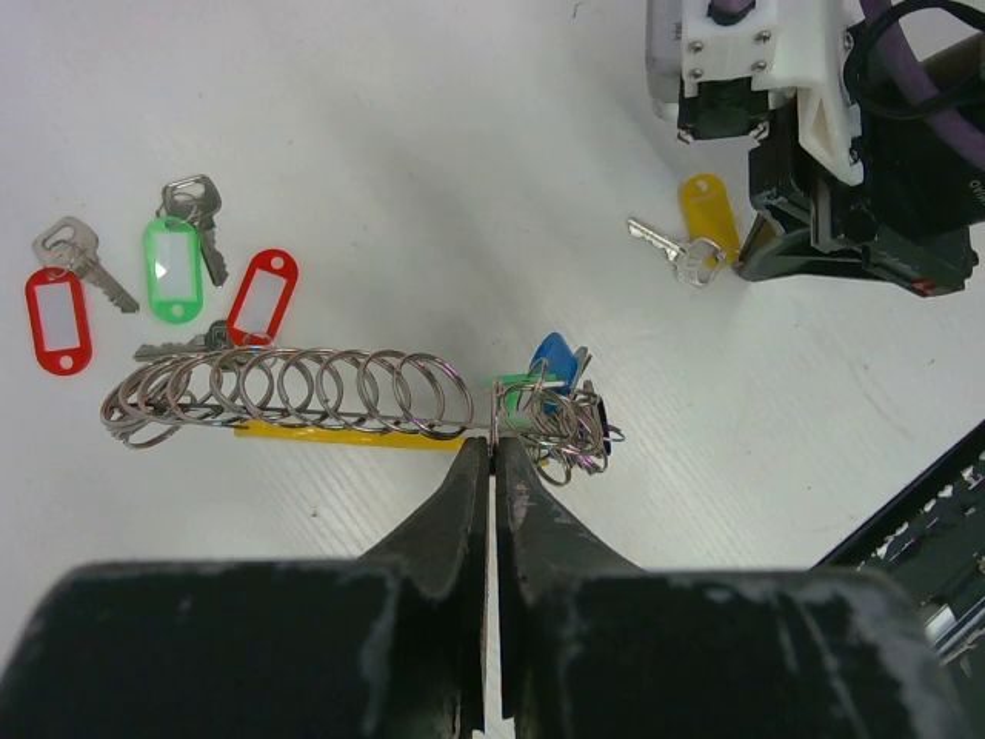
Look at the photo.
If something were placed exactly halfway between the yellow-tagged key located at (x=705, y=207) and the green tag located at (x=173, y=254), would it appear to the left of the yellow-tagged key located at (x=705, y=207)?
yes
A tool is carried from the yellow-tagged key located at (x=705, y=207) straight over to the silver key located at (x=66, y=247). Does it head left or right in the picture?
left
